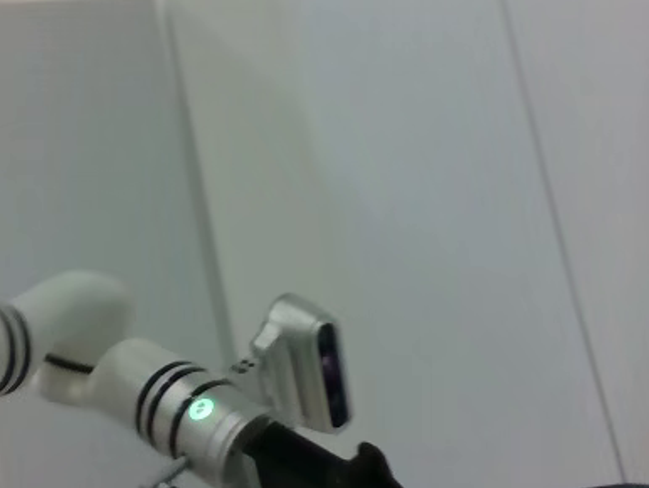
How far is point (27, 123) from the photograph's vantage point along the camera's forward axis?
1618 mm

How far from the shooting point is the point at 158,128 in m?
1.67

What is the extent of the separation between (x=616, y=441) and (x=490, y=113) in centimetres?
29.6

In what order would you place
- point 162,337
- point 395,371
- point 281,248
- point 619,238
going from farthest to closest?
point 162,337 > point 281,248 > point 395,371 > point 619,238

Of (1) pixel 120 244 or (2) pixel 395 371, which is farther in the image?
(1) pixel 120 244

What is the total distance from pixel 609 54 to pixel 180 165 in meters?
1.00

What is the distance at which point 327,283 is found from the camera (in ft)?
4.06

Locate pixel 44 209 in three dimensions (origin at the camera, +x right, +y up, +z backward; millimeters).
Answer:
(-442, 55, -1590)

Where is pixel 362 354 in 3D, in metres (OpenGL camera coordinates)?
(0.044, -0.127, -1.170)

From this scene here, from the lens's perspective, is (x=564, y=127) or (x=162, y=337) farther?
(x=162, y=337)

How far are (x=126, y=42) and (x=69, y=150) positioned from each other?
0.21 m

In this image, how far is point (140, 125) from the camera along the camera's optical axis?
1.67 m

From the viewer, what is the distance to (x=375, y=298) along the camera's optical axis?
3.688 ft

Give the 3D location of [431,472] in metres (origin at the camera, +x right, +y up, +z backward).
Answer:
(0.111, -0.238, -1.061)

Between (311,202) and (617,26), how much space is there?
54.3 cm

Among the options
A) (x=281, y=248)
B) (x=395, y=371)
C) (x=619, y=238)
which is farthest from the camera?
(x=281, y=248)

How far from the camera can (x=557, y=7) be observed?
816 mm

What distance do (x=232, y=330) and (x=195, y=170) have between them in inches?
10.76

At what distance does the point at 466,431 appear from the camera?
0.99 meters

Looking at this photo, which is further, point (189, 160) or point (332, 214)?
point (189, 160)

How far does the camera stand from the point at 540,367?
0.88 m

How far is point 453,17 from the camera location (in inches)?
36.91

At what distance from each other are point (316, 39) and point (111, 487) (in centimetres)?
75.2
